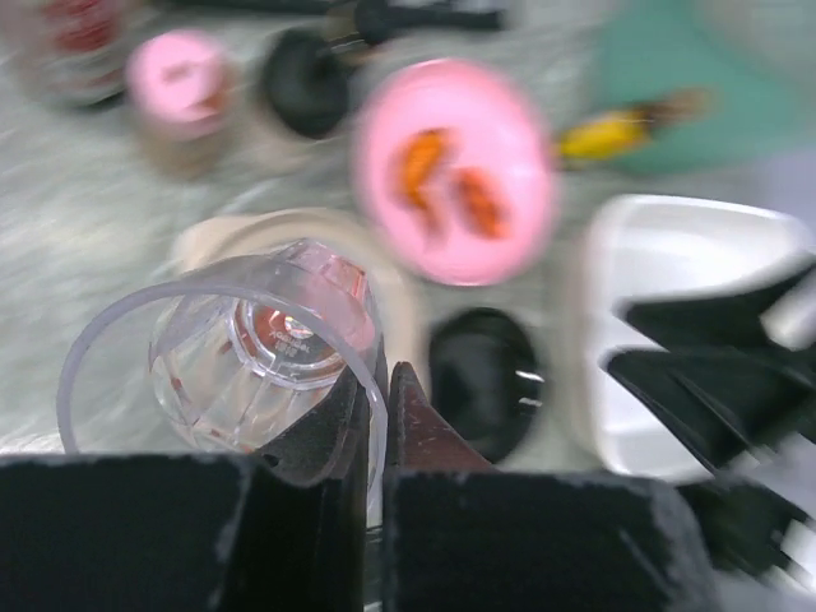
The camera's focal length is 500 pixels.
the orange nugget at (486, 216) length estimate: 67 millimetres
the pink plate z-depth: 460 millimetres
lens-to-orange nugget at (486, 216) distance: 456 millimetres
